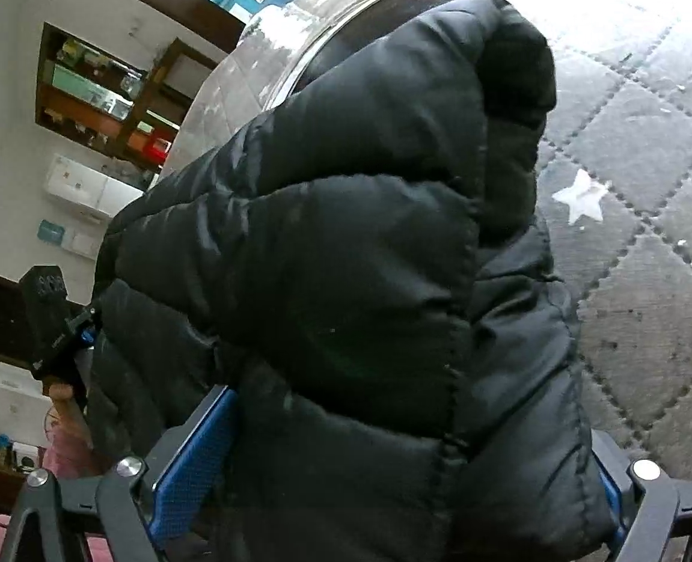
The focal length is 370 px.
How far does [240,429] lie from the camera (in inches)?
4.36

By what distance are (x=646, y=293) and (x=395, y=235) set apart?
0.080m

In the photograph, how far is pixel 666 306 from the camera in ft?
0.256

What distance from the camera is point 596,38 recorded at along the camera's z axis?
11.4 centimetres

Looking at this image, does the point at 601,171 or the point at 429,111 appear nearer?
the point at 429,111

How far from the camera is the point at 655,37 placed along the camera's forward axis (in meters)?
0.092

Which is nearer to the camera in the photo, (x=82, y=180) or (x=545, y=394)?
(x=545, y=394)

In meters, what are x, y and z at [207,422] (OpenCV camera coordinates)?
(-0.041, 0.040, 0.095)

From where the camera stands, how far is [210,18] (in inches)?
75.89

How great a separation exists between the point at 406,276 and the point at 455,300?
0.040 ft

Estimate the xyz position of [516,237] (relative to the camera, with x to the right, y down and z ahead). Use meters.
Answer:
(0.044, -0.011, 0.088)

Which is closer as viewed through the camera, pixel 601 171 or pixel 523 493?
pixel 523 493

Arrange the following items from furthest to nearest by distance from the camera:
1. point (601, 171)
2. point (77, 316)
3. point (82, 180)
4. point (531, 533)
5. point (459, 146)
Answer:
point (82, 180) > point (77, 316) > point (601, 171) > point (459, 146) > point (531, 533)

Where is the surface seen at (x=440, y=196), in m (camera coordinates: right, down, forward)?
(0.021, -0.019, 0.080)

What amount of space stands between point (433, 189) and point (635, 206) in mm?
76

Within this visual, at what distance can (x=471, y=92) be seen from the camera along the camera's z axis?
80 millimetres

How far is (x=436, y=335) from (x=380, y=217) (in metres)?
0.029

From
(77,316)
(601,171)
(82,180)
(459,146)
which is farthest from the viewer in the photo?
(82,180)

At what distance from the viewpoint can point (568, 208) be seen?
111mm

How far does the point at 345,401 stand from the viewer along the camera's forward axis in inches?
3.45

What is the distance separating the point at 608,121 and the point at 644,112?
1.6 centimetres

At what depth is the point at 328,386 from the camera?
91 millimetres

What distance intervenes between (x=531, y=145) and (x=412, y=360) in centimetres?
6.8
